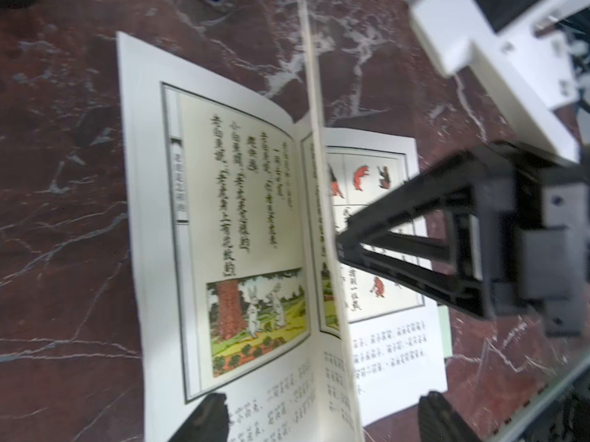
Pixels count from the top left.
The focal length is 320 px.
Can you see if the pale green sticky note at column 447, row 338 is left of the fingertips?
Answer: no
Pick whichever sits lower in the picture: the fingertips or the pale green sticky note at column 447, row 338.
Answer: The fingertips.
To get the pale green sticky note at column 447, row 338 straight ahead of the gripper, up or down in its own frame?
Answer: Down.
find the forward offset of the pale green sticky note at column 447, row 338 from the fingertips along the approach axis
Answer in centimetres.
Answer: Approx. 20.1 centimetres.
